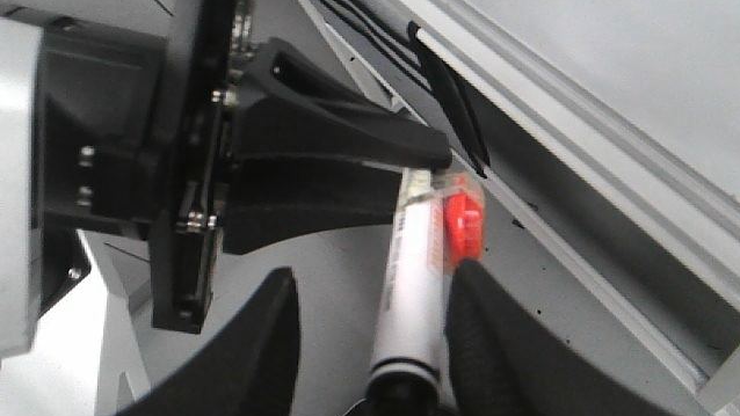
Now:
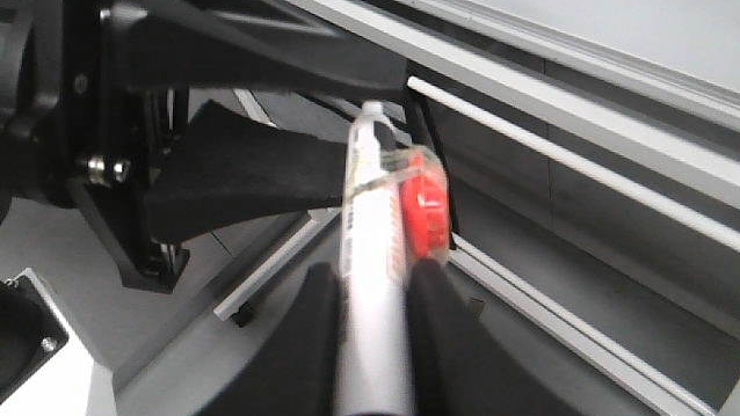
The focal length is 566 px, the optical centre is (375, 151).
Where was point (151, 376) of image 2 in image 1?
hidden
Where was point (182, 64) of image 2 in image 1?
moved
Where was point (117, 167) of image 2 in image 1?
moved
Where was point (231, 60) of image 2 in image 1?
moved
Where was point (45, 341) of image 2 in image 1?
[71, 271]
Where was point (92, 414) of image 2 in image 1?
[108, 336]
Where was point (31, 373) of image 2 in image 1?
[59, 299]
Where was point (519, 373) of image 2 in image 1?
on the gripper
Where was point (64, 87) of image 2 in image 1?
moved
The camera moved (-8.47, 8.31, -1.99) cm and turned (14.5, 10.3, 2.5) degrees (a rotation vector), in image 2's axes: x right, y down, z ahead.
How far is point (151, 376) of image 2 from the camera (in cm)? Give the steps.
Match in image 1: hidden, so can't triangulate
Estimated depth ≈ 111.5 cm
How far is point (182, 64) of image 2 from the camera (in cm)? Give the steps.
Match in image 1: it moved, so can't triangulate
Estimated depth ≈ 15.6 cm
